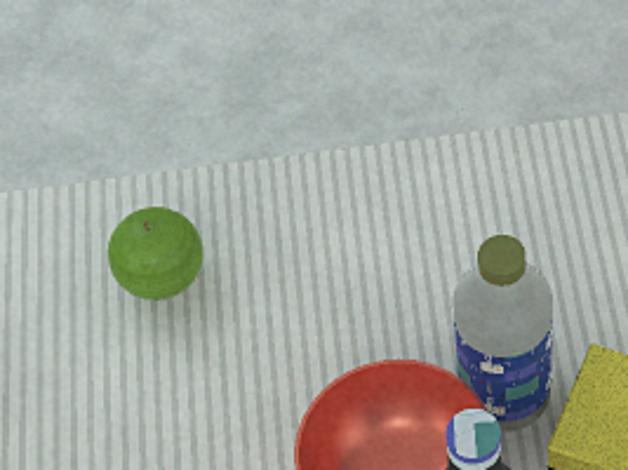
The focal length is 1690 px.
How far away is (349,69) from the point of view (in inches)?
88.31

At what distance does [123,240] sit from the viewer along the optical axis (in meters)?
1.228

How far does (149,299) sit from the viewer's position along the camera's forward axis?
1246 mm

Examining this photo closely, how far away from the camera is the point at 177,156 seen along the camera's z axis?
219.3 centimetres

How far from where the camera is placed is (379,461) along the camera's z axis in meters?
1.171

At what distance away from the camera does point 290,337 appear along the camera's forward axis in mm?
1238

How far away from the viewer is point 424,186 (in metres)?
1.299

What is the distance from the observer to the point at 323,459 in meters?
1.159

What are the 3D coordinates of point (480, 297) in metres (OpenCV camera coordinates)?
(0.105, 0.040, 1.065)

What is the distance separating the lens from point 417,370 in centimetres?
116.1
